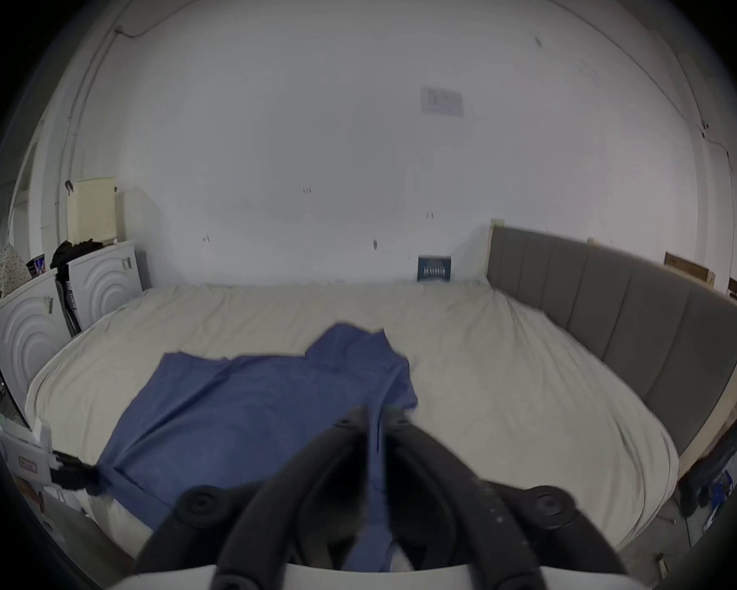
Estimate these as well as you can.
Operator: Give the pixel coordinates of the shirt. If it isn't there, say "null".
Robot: x=248, y=408
